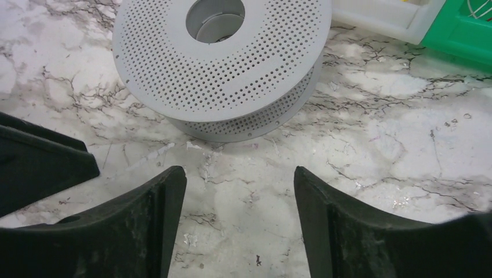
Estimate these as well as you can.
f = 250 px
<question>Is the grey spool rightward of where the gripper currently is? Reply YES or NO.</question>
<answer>NO</answer>
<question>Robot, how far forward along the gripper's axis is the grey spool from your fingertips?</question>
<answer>104 millimeters forward.</answer>
